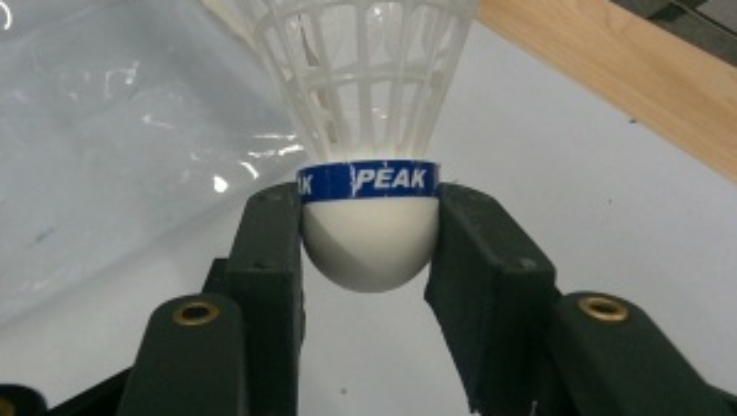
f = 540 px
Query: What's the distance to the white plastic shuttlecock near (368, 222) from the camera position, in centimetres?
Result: Maybe 9.7 centimetres.
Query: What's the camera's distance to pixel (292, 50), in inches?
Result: Roughly 3.8 inches.
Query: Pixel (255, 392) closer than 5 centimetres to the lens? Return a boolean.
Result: False
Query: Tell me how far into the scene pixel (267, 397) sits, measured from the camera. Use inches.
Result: Looks like 3.1 inches.
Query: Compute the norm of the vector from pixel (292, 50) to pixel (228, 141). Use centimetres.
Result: About 20.5 centimetres, straight-line.
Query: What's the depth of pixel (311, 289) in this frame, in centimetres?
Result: 23.9 centimetres, roughly.
